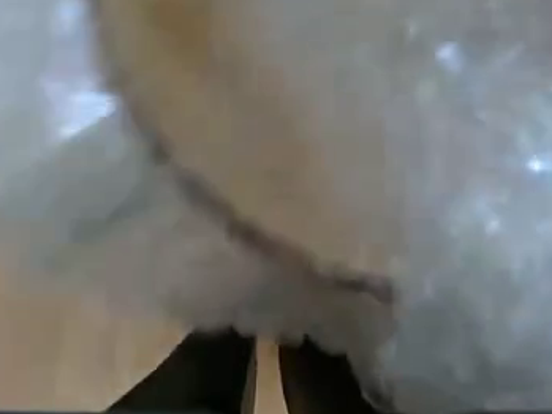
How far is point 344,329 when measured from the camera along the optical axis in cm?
8.9

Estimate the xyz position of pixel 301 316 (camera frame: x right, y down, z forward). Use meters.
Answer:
(0.004, 0.019, 0.088)

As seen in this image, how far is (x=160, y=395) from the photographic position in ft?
0.194

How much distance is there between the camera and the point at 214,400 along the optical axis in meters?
0.059

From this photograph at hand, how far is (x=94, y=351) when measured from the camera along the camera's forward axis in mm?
137

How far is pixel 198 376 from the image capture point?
2.54 inches

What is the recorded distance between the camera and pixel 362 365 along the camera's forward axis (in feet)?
0.229

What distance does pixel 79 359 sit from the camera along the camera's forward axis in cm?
13.6

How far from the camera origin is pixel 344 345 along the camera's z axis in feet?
0.250

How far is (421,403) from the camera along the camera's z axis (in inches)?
2.41
